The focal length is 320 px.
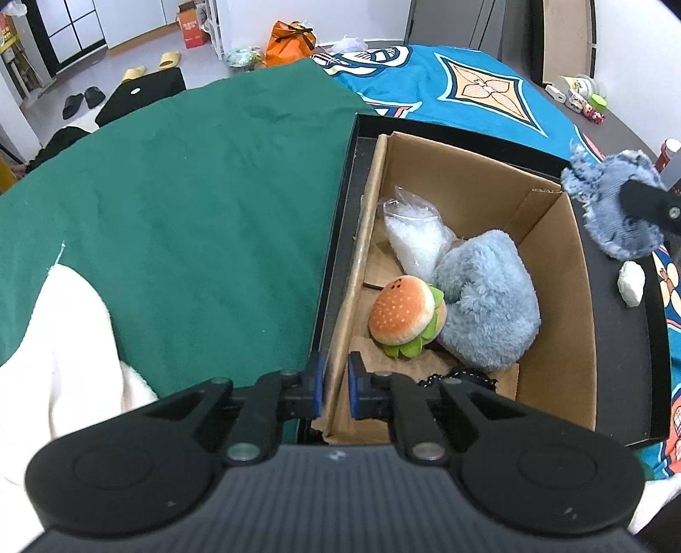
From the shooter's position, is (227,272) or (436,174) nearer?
(436,174)

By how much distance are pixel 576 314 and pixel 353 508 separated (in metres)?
0.180

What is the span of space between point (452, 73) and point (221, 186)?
412mm

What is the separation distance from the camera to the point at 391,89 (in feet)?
1.228

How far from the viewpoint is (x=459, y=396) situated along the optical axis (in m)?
0.081

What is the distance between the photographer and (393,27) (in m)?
1.140

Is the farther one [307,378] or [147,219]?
[147,219]

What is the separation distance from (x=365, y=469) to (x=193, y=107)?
450mm

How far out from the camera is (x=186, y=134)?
327mm

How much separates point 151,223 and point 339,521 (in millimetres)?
309

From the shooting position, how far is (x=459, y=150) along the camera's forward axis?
0.187 meters

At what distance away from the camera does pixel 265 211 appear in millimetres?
277

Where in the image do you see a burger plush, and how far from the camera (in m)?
(402,315), 0.180 m

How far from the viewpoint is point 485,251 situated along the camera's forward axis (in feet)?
0.539

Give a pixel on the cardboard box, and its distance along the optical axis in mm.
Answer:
(579, 306), 149 mm

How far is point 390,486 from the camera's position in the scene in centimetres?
4.9

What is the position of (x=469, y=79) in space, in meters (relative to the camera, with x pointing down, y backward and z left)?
(-0.335, -0.407, -0.220)

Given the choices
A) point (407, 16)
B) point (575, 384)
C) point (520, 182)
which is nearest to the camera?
point (575, 384)

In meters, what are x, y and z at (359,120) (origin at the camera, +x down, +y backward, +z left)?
(-0.176, -0.309, -0.026)

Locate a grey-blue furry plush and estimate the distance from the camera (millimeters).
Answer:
(490,306), 157 millimeters
